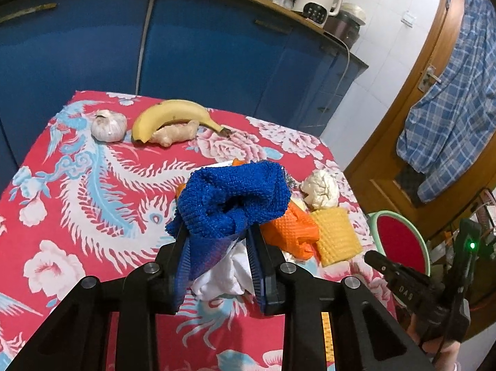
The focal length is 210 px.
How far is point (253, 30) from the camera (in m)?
0.517
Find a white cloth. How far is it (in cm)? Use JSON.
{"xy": [229, 276], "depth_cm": 15.8}
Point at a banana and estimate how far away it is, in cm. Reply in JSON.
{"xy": [168, 111], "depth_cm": 32.0}
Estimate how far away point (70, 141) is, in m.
0.253
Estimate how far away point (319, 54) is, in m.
0.729
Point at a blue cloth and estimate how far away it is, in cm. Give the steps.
Location: (220, 201)
Endpoints: (196, 170), (242, 232)
Apparent size = √((242 - 196)² + (232 - 170)²) = 77 px
True size ≈ 3.9 cm
Distance from the camera = focal length · true size / apparent size = 210 · 3.9 / 77 = 10.6 cm
